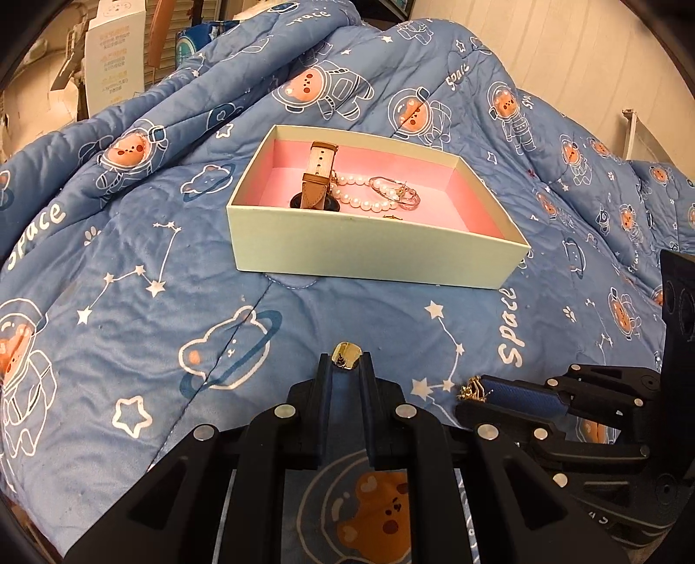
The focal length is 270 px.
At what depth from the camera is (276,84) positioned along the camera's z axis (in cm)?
26.7

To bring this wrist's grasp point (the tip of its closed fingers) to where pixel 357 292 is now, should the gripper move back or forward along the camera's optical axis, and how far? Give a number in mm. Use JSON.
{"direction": "forward", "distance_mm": 35}

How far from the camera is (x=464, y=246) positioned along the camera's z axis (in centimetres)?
15.2

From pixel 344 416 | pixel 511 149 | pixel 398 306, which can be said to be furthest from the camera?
pixel 511 149

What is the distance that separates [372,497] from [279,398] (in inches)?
2.48

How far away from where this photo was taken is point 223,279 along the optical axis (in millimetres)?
151

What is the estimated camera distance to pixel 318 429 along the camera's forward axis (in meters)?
0.07

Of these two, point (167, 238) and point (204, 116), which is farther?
point (204, 116)

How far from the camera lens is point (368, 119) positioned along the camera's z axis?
0.28 meters

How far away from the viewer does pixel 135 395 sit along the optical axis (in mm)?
91

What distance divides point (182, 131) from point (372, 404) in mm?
278

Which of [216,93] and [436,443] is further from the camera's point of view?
[216,93]

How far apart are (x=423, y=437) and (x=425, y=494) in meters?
0.02

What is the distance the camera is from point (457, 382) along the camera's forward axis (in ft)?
0.45

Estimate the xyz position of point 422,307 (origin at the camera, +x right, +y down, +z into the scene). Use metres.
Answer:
(0.049, 0.010, 0.167)

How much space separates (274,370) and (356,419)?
0.05 m

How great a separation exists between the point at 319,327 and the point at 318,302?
0.02 m

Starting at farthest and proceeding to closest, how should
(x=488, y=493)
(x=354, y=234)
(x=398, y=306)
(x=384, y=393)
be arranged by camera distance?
(x=398, y=306) → (x=354, y=234) → (x=384, y=393) → (x=488, y=493)

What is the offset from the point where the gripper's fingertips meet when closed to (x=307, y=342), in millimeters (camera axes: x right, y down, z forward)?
(-20, -8, 6)

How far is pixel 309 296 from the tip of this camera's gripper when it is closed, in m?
0.05

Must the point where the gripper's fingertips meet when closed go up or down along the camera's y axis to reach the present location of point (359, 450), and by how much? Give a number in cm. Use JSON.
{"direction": "down", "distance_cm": 3.6}

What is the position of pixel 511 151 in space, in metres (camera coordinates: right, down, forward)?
(0.288, -0.245, 0.351)

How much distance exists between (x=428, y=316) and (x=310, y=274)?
0.256 feet

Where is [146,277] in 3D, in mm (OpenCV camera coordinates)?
(-126, -9, 133)

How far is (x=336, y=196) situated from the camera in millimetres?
224

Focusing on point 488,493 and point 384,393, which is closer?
point 488,493

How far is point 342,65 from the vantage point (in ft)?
0.73
